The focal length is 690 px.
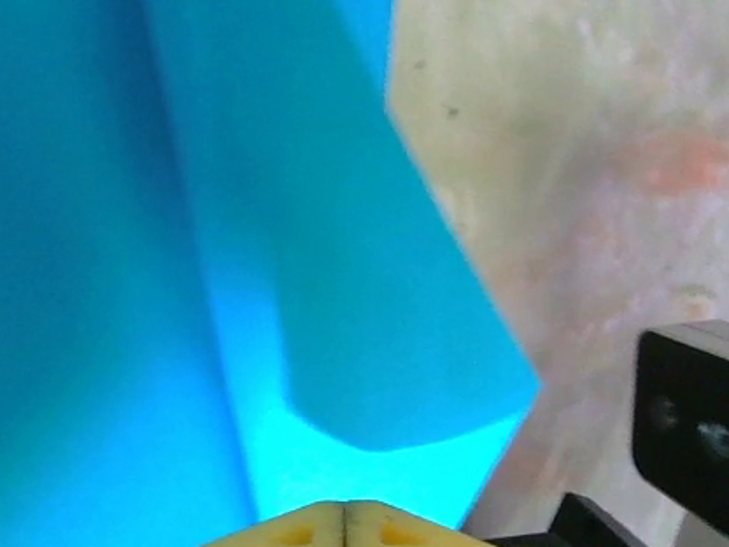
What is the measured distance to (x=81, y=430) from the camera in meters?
0.10

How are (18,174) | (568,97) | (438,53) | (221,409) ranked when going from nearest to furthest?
(18,174) < (221,409) < (438,53) < (568,97)

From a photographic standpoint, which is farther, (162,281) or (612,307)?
(612,307)

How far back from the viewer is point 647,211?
0.28 metres

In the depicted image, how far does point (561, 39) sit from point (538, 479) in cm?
14.2

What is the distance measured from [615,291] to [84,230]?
213mm

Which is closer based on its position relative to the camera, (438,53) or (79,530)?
(79,530)

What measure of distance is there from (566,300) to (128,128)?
168mm

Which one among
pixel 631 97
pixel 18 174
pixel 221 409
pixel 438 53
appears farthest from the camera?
pixel 631 97

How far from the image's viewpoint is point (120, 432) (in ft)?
0.35

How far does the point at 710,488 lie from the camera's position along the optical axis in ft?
0.53

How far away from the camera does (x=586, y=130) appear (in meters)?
0.22

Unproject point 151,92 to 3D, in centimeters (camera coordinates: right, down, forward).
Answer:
(-3.3, -2.8, 10.4)

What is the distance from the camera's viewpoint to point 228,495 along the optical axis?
0.413 feet

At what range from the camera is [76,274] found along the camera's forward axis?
99mm

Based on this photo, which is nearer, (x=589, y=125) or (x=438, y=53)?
(x=438, y=53)

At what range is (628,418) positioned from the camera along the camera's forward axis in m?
0.30

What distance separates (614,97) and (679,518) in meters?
0.26

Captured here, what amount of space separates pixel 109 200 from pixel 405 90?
7.5 cm

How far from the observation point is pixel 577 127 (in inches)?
8.58

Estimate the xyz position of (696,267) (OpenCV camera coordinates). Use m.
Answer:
(0.161, -0.003, 0.339)

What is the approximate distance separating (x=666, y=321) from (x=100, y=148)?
0.28m

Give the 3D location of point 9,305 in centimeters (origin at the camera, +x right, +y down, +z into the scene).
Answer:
(-4.9, 0.4, 9.3)
